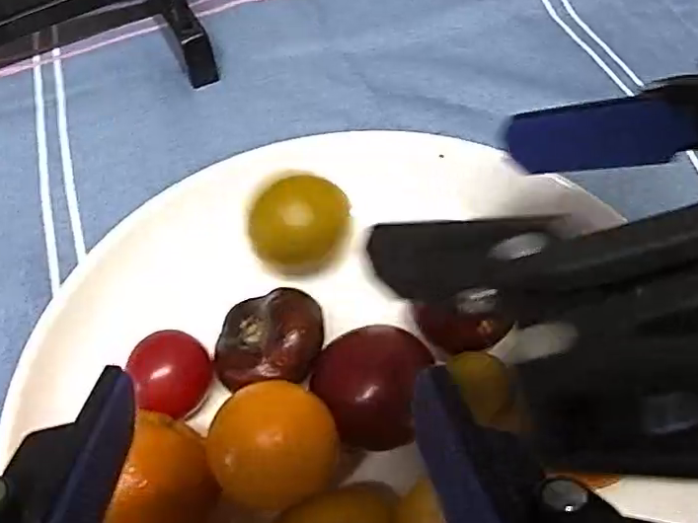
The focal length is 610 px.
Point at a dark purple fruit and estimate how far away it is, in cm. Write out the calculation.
Pixel: (273, 336)
Endpoints: (216, 344), (323, 330)
Size in the image = sqrt((323 - 216)^2 + (344 - 330)^2) = 108 px
Physical size: about 3.6 cm
Depth = focal length * physical size / size in the image = 610 * 3.6 / 108 = 20.3 cm
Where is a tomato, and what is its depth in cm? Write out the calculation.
Pixel: (170, 367)
Endpoints: (128, 356), (207, 389)
Size in the image = sqrt((207 - 128)^2 + (389 - 356)^2) = 86 px
Physical size: about 2.8 cm
Depth = focal length * physical size / size in the image = 610 * 2.8 / 86 = 19.9 cm
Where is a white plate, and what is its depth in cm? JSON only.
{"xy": [175, 264], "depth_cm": 23.0}
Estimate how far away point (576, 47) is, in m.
0.308
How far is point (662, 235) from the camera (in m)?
0.071
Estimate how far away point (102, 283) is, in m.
0.216
